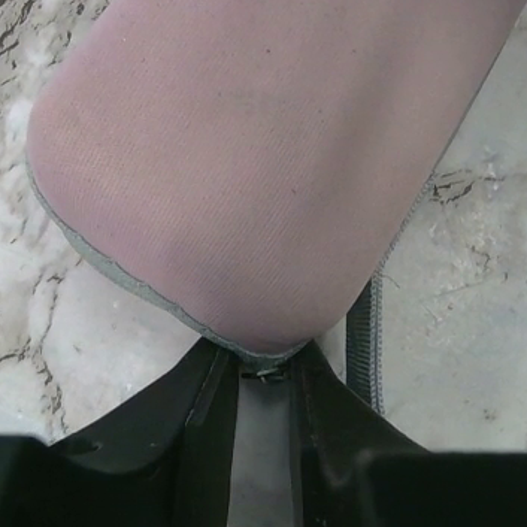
Query: If the grey strap located at (x=363, y=341) and the umbrella located at (x=281, y=102) were accidentally swapped, on which side of the umbrella located at (x=281, y=102) would the grey strap located at (x=363, y=341) then be, left or right?
Result: left
Query: If both were the same real size, which would look smaller in the photo: the grey strap located at (x=363, y=341) or the umbrella located at (x=281, y=102)?
Result: the grey strap
Query: If this photo were mirrored horizontally, which would appear on the right, the grey strap located at (x=363, y=341) or the umbrella located at (x=281, y=102)?
Result: the umbrella
